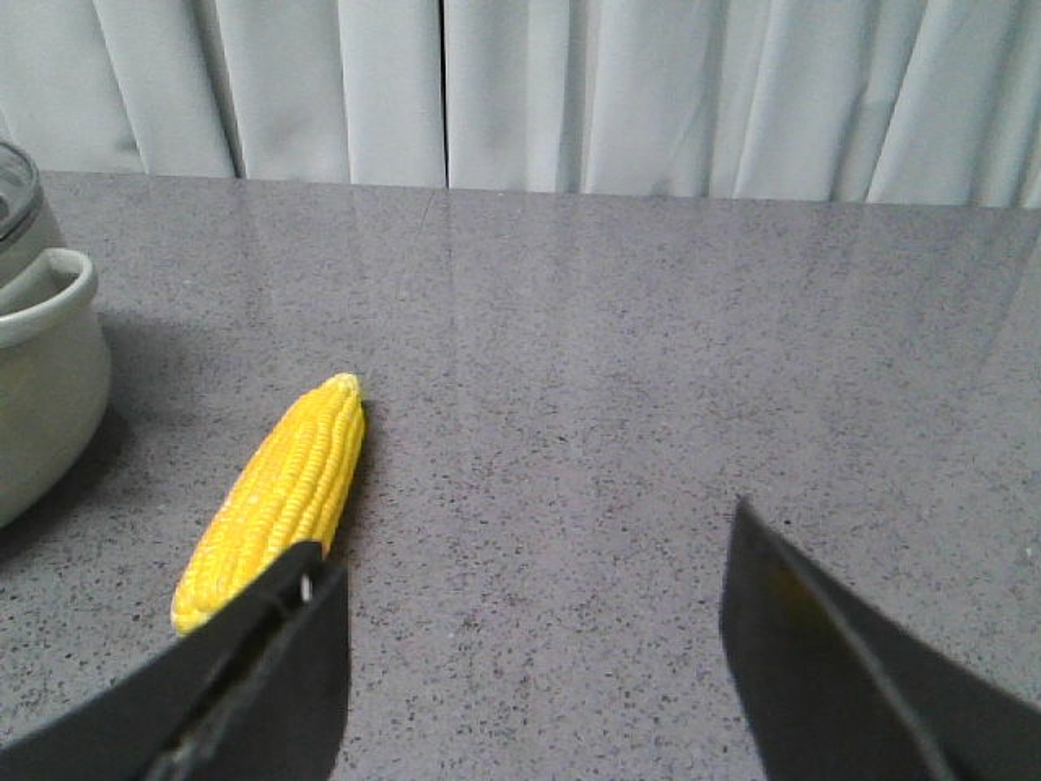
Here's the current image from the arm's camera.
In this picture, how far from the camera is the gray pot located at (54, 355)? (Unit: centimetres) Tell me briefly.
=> Depth: 37.4cm.
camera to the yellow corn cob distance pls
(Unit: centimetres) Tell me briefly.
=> It's 35.6cm away.
